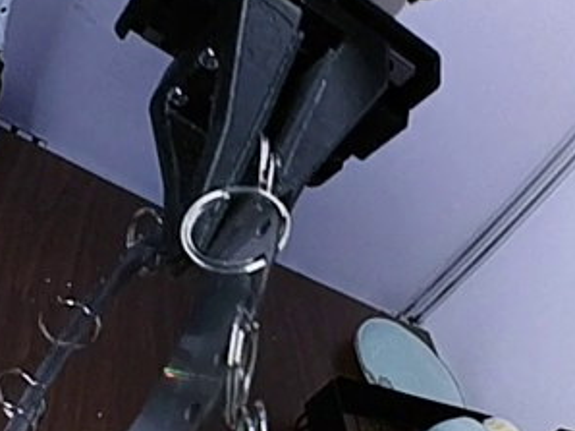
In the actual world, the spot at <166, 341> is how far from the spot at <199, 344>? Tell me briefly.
I'd say 52.1 cm.
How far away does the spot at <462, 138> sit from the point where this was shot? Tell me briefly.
88.3 cm.
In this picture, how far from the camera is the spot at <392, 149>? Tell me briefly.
Estimated at 87.6 cm.
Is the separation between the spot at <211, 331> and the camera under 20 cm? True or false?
True
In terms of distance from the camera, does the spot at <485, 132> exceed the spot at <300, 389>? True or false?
True
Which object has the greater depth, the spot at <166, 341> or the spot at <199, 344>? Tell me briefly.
It would be the spot at <166, 341>.
